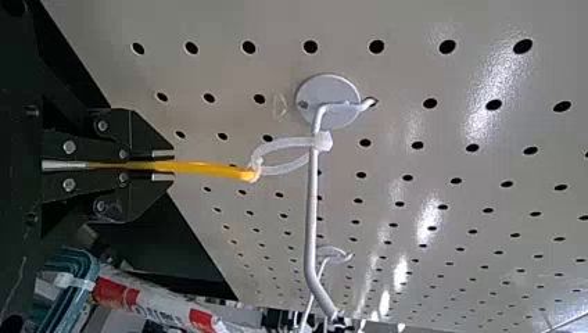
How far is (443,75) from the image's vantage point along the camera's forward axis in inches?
5.32

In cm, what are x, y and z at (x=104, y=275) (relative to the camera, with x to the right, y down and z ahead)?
(-16.8, 9.7, 26.3)

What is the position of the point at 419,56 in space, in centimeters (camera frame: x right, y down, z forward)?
(5.4, -4.8, 13.0)

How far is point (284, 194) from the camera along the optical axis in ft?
0.735

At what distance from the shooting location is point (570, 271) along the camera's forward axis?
0.805 feet

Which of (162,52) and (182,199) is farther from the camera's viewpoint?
(182,199)

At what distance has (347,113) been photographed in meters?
0.155

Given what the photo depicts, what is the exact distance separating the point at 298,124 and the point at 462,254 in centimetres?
18.9

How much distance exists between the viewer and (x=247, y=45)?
0.464ft

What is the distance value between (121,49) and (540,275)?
0.355 meters

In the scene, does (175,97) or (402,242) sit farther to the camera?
(402,242)

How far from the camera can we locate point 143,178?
0.444ft

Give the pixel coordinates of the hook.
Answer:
(311, 200)

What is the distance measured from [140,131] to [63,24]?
0.070m

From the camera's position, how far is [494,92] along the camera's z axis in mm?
137

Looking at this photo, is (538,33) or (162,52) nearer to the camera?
(538,33)

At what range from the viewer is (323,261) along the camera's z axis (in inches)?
11.13

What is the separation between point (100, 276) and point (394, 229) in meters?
0.256
